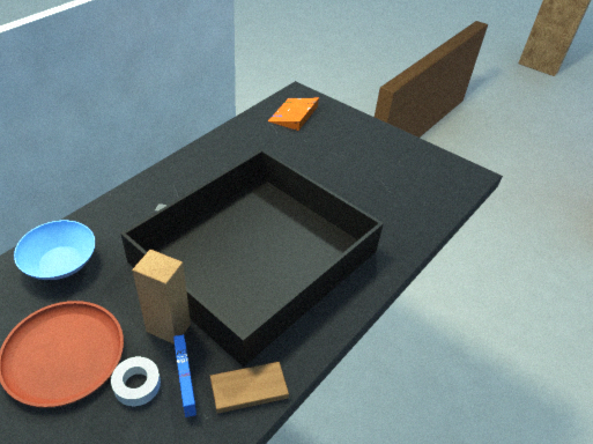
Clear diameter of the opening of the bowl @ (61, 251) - 4.6 in
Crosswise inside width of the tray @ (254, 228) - 10.1 in
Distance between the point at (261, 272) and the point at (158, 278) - 8.7 in
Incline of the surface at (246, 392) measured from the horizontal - 0°
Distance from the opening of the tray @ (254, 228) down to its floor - 2.4 in
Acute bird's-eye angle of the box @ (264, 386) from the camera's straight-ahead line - 70°
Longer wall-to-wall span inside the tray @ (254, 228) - 11.6 in
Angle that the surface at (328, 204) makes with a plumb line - 0°
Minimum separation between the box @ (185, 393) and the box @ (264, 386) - 1.0 in
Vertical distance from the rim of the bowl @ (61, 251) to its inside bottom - 1.3 in
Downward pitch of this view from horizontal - 44°
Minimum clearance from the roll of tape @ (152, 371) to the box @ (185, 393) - 1.0 in
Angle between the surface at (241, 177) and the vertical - 0°
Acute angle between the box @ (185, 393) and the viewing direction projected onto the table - 20°
